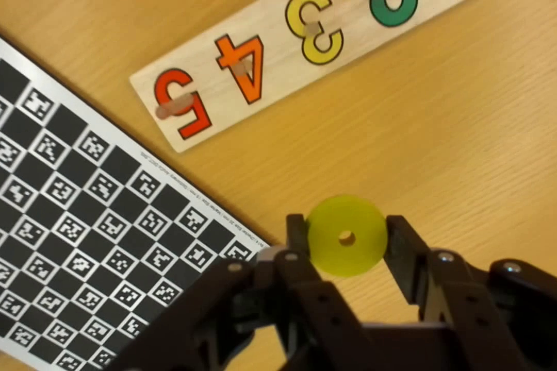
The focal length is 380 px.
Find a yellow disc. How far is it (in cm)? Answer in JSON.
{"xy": [346, 222], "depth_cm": 15.7}
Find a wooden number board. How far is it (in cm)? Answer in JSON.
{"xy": [287, 40], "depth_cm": 21.8}
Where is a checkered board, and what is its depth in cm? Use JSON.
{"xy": [87, 233], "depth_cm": 26.4}
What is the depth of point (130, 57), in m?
0.23
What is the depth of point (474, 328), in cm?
8.6
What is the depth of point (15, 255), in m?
0.27
